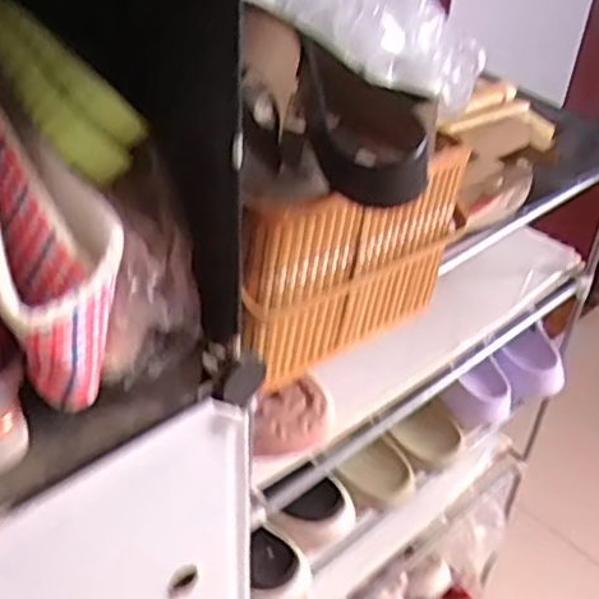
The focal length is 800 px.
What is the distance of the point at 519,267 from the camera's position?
1075 millimetres

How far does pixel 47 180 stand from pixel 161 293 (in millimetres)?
86

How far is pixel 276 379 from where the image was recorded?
1.824 feet

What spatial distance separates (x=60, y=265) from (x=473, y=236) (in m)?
0.44

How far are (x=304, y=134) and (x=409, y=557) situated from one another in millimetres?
788

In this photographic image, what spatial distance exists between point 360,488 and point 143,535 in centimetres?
44.0

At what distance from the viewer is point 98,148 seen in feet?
1.41

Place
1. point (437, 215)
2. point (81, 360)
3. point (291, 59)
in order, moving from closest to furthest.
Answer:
point (81, 360)
point (291, 59)
point (437, 215)

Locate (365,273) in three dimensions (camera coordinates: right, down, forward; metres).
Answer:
(0.046, -0.018, 0.559)

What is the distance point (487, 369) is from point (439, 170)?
1.580 feet

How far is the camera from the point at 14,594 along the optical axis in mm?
454

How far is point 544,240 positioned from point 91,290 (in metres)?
0.79

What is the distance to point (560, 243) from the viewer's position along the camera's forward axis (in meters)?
1.04

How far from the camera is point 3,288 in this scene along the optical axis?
36.5 cm

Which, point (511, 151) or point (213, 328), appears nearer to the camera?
point (213, 328)

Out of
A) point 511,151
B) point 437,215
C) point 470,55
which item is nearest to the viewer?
point 437,215

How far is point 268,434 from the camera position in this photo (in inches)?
25.19

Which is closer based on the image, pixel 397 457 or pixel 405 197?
pixel 405 197

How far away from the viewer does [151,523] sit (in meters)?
0.51

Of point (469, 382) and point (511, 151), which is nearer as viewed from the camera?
point (511, 151)

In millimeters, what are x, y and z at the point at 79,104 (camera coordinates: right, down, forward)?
(-117, -104, 425)

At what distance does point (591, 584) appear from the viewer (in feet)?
5.13

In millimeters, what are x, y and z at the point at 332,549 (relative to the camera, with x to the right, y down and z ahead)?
(36, 267, 866)
